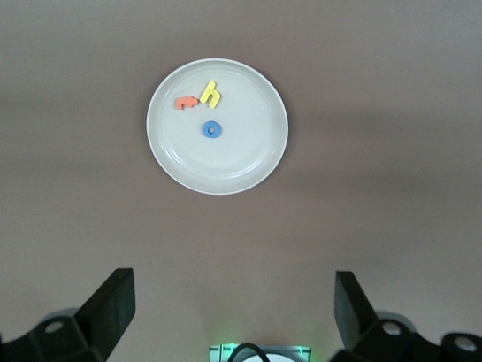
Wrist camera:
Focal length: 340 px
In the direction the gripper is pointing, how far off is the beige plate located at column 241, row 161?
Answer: 0.36 metres
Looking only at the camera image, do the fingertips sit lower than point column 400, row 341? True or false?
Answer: false
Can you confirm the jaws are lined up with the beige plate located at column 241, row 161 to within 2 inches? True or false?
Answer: true
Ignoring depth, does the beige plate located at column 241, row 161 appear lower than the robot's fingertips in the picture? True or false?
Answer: false
